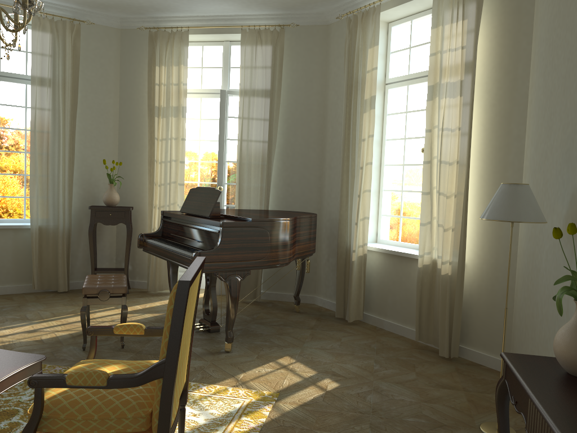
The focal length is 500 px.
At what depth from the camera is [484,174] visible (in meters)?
4.35

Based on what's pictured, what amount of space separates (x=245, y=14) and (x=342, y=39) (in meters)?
1.30

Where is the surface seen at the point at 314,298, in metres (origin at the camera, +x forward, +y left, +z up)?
(6.36, -0.33, -1.04)

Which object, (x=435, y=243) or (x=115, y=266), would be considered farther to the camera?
(x=115, y=266)

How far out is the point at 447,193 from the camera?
442cm

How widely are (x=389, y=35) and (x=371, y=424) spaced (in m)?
4.30

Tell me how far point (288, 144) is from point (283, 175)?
0.39 meters

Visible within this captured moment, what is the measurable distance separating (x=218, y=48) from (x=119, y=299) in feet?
12.8

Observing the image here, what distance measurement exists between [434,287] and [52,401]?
3.56m

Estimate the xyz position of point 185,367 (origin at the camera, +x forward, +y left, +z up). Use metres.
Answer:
(2.50, 0.52, -0.75)

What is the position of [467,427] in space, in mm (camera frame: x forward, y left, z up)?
(3174, -1136, -1337)

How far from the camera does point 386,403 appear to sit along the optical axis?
3476 millimetres

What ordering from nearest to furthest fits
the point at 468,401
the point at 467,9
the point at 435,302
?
the point at 468,401 → the point at 467,9 → the point at 435,302

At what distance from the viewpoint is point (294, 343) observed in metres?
4.73

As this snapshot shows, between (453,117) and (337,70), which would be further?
(337,70)

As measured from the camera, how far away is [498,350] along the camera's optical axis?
4237 mm

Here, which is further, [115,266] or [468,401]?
[115,266]

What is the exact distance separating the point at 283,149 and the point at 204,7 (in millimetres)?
1960

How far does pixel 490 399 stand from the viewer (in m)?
3.62

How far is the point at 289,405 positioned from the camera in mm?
3382

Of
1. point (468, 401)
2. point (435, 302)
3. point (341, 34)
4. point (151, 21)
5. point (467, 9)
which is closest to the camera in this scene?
point (468, 401)

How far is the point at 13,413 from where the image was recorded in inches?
121

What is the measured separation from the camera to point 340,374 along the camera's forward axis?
3.98 m
